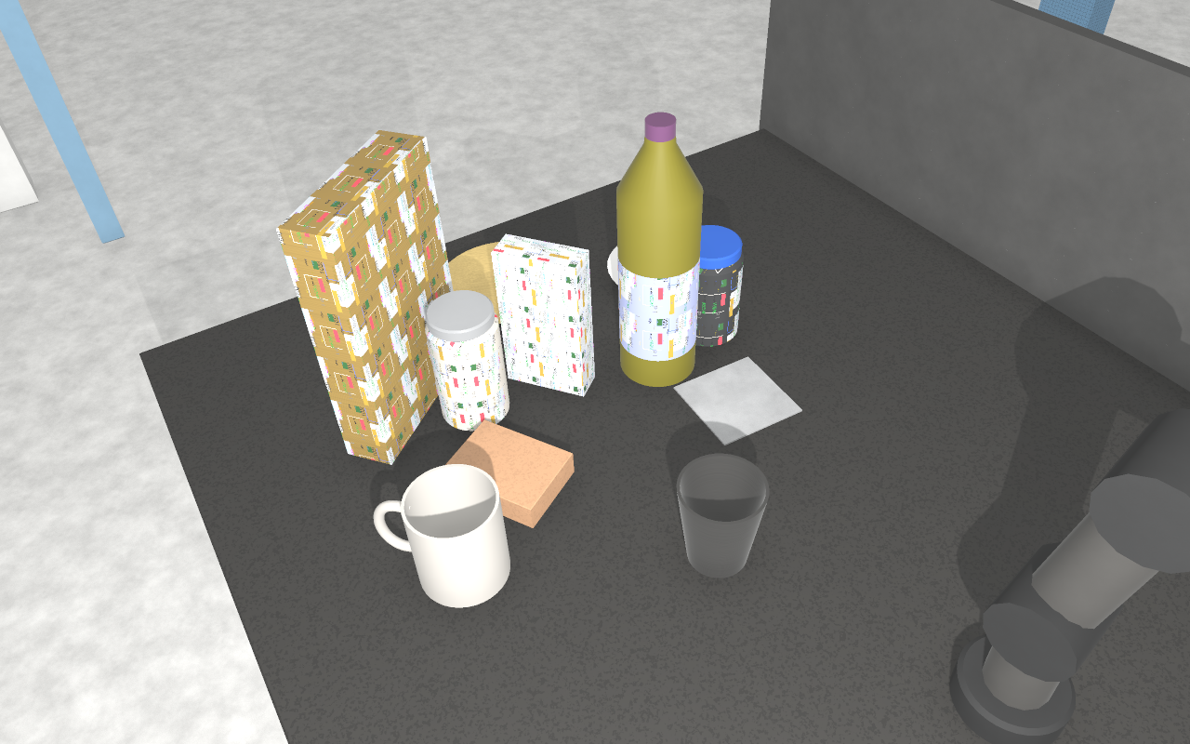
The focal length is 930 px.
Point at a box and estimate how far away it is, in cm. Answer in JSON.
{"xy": [518, 469], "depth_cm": 94.3}
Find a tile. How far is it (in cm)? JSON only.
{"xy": [737, 400], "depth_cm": 104.3}
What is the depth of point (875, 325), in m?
1.13
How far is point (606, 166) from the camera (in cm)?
276.3
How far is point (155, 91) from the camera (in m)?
3.25
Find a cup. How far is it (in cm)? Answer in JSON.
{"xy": [721, 500], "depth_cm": 88.8}
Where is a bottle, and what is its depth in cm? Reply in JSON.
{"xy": [658, 259], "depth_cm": 94.6}
